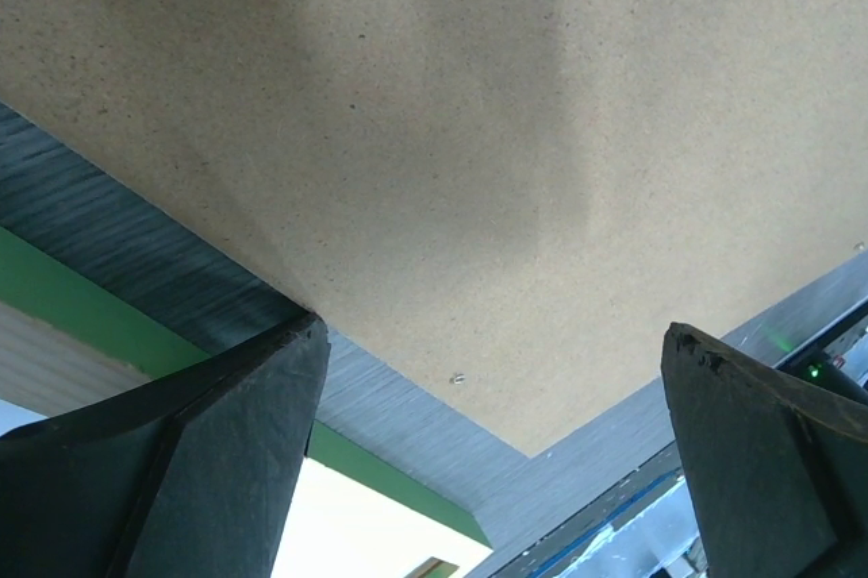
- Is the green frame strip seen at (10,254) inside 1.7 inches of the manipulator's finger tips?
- Nope
